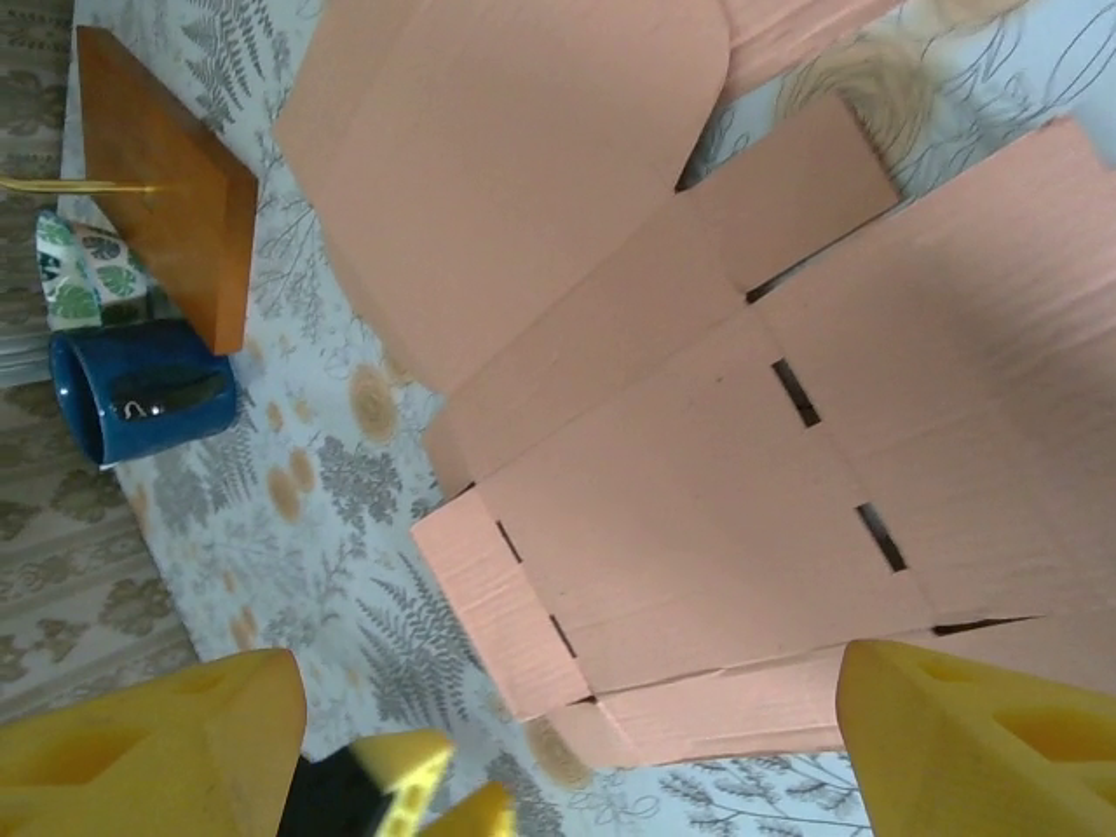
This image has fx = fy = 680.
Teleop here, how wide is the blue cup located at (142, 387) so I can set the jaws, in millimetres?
Maybe 81 millimetres.
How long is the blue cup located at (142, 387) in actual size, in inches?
About 4.6 inches, I think.
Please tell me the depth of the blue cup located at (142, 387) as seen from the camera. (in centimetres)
About 40.3 centimetres.
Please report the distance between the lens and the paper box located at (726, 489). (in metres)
0.214 metres from the camera.
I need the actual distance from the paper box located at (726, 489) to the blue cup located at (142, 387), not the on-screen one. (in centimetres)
Approximately 35.9 centimetres.
